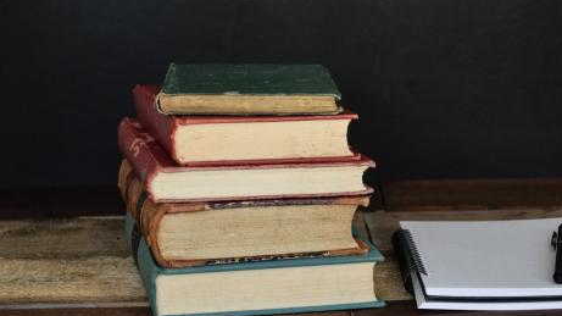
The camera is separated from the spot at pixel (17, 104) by 1.162 m.
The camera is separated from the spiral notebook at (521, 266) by 0.946 m.
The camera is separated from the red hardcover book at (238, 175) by 0.875 m.
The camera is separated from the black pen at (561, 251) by 0.956 m.
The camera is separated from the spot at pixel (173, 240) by 0.876 m.
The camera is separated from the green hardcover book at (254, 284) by 0.895 m.
